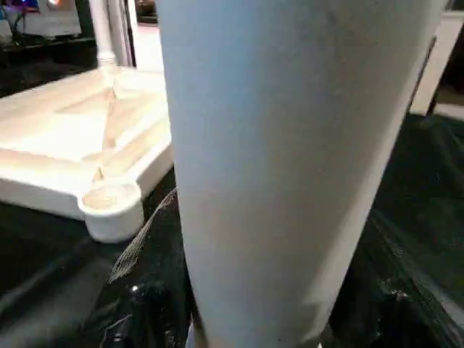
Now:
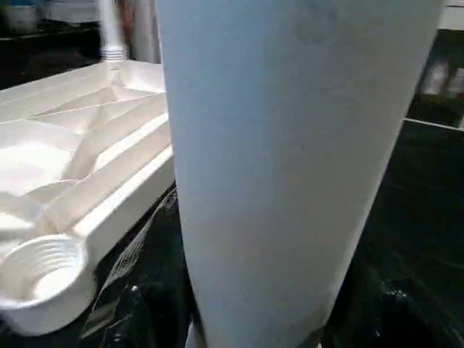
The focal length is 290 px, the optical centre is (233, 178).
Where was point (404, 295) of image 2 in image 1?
on the gripper
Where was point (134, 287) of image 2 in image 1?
on the gripper
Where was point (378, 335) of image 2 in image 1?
on the gripper
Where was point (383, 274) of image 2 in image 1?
on the gripper
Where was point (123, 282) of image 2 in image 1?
on the gripper
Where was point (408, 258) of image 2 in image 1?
hidden
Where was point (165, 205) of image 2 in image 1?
on the gripper
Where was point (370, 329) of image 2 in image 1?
on the gripper
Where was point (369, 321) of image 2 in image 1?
on the gripper
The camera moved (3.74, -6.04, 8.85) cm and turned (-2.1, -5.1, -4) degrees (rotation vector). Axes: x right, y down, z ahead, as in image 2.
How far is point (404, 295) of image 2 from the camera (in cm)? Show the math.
In image 1: it moves with the camera, so can't triangulate
Depth by eye ≈ 6.0 cm
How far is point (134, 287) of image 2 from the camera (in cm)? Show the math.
In image 1: it moves with the camera, so can't triangulate
Depth by eye ≈ 5.9 cm
